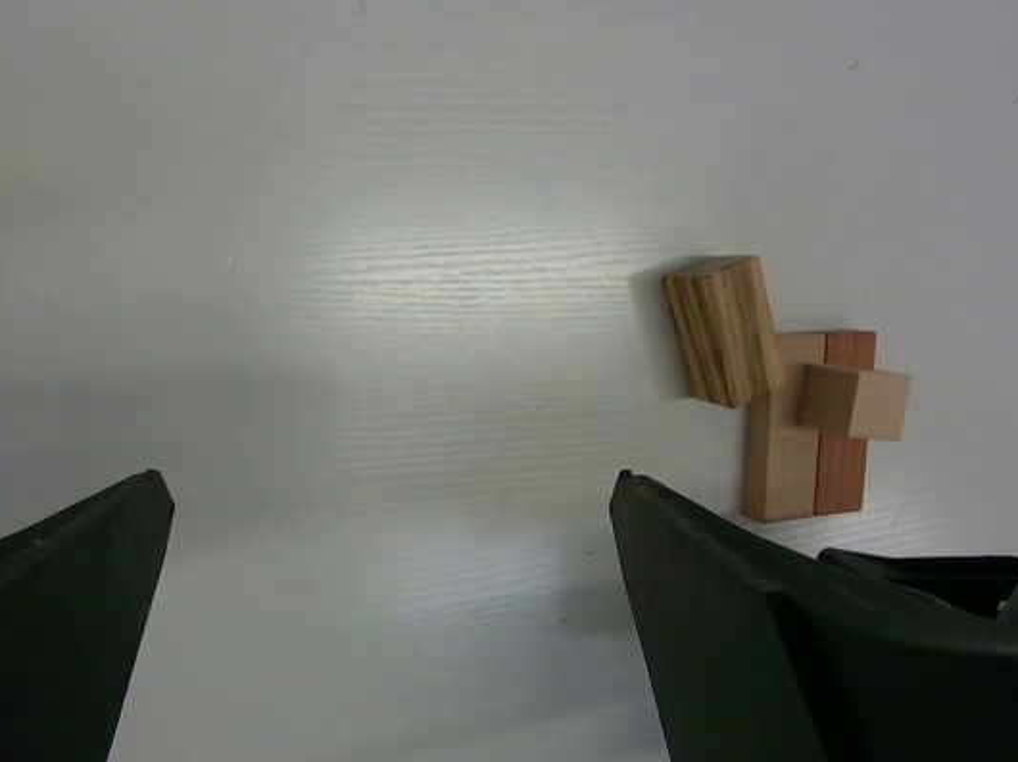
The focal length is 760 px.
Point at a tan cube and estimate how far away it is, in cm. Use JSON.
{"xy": [849, 404], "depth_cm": 32.3}
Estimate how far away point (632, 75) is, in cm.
31.6
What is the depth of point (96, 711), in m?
0.118
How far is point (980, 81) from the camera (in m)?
0.365
